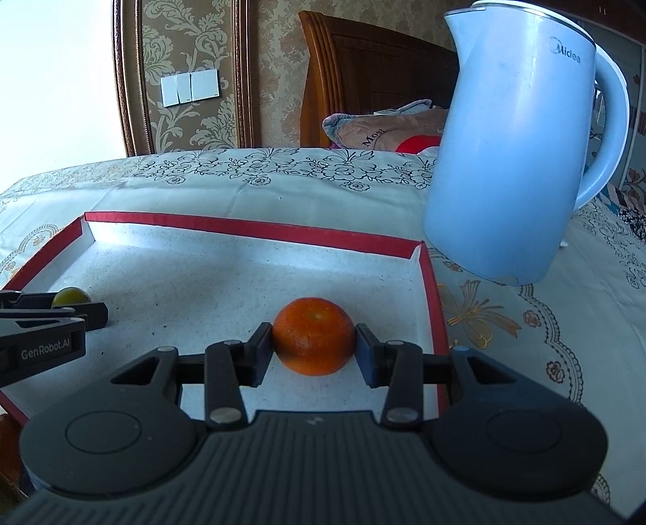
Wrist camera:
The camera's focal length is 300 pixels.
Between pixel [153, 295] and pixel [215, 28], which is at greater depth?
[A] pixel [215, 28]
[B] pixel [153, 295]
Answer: A
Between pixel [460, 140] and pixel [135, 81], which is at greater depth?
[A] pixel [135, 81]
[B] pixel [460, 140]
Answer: A
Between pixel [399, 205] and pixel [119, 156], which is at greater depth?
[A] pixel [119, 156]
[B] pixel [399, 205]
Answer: A
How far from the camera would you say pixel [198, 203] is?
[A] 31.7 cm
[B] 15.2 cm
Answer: A
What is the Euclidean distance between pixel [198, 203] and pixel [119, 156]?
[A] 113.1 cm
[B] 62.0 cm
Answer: B
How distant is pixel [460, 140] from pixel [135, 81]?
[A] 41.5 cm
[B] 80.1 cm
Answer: B
